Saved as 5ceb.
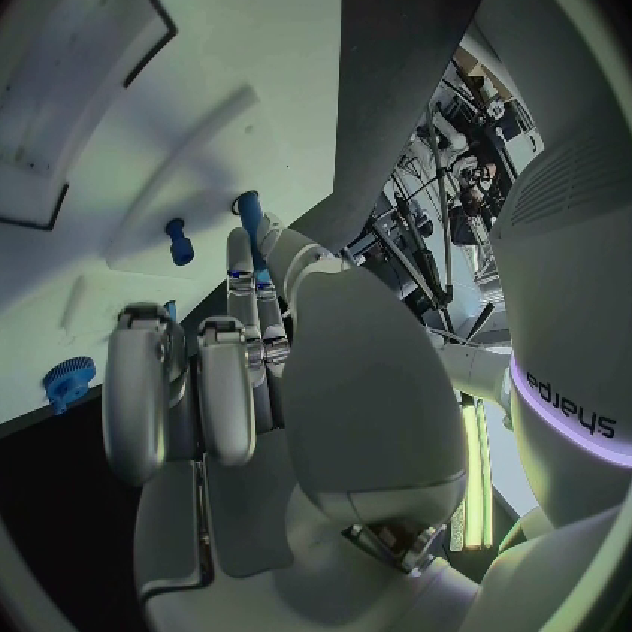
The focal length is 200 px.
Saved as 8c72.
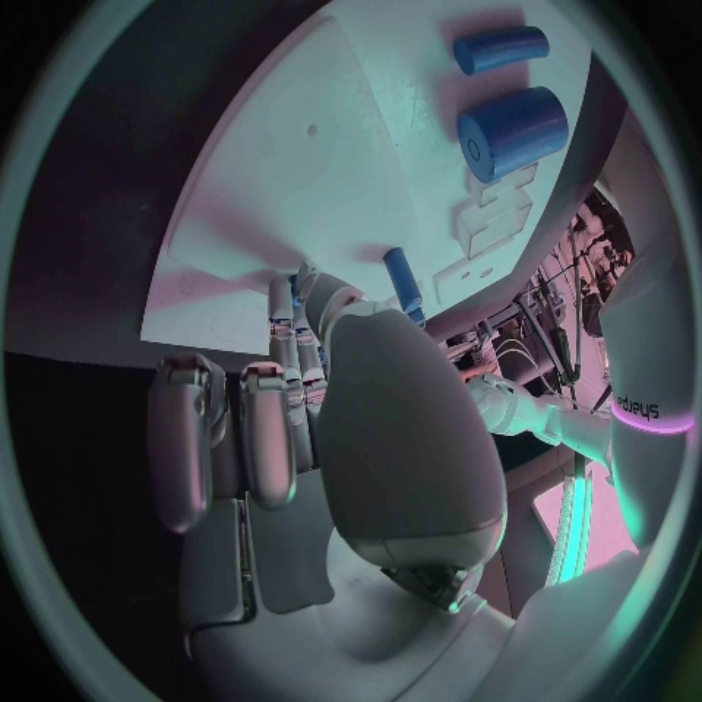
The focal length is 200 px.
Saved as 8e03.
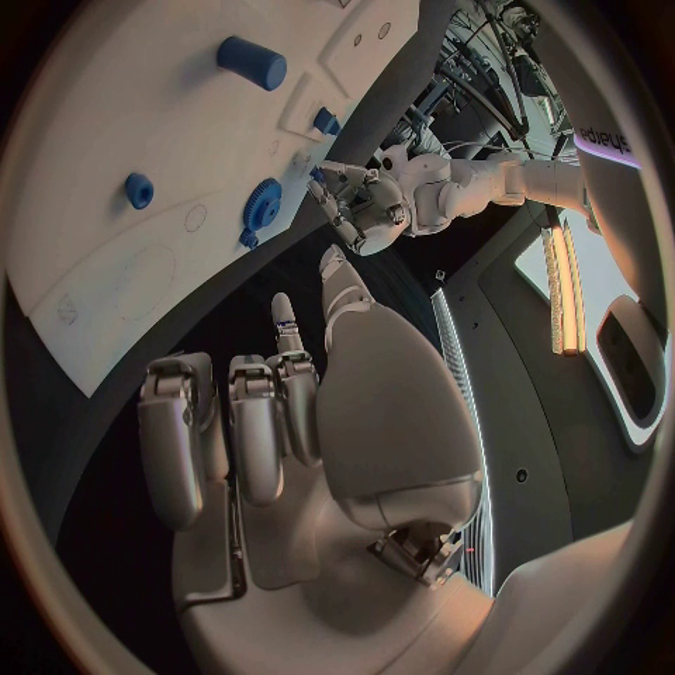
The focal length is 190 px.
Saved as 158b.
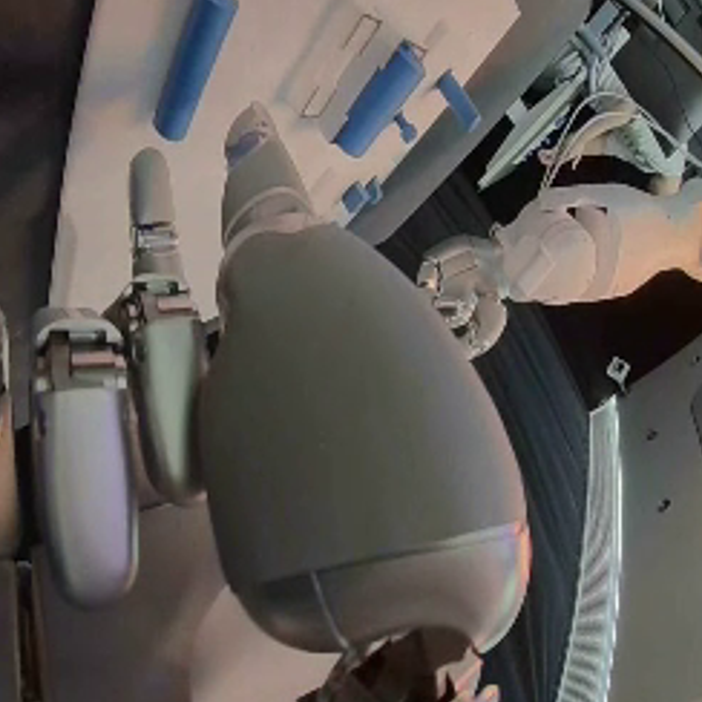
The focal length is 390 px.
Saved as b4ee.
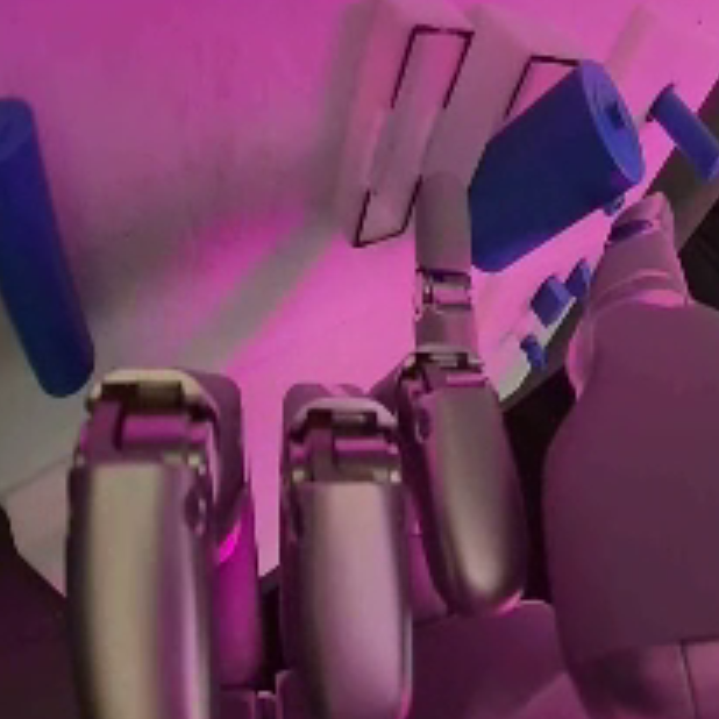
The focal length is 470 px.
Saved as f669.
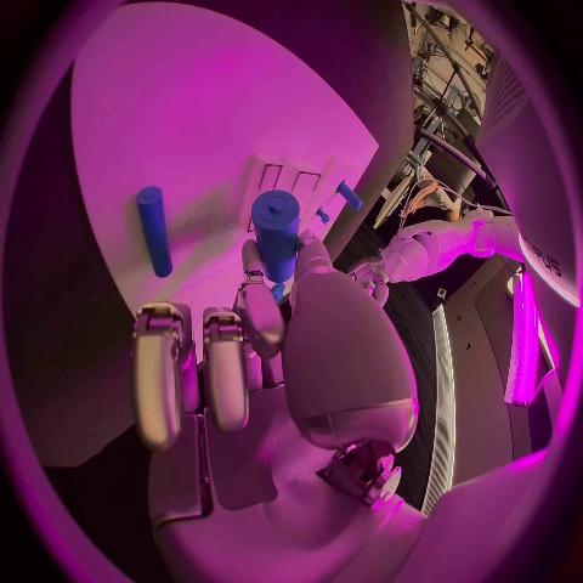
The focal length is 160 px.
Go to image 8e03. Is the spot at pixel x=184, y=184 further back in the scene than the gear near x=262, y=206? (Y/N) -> N
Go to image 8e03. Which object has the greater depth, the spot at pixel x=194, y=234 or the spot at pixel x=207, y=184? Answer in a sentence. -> It's the spot at pixel x=194, y=234.
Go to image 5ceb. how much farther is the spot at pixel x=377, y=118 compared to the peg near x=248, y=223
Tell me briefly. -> About 2.8 cm further away.
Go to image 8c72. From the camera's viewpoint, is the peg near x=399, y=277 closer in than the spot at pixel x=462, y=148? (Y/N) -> N
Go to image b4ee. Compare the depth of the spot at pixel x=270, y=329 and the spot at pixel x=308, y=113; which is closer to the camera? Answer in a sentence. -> It's the spot at pixel x=308, y=113.
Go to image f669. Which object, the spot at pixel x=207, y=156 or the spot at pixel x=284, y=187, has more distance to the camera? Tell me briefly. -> Probably the spot at pixel x=284, y=187.
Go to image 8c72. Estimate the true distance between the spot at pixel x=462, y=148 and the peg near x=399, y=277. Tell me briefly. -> approx 7.9 cm
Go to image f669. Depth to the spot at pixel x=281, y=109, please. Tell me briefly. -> About 9.0 cm.
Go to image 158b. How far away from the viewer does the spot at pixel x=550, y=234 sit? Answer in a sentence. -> It's roughly 44.1 cm from the lens.
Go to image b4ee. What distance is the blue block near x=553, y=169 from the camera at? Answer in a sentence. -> I'd estimate 11.0 cm.
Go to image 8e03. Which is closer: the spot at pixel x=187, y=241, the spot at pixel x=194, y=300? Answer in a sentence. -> The spot at pixel x=187, y=241 is closest.
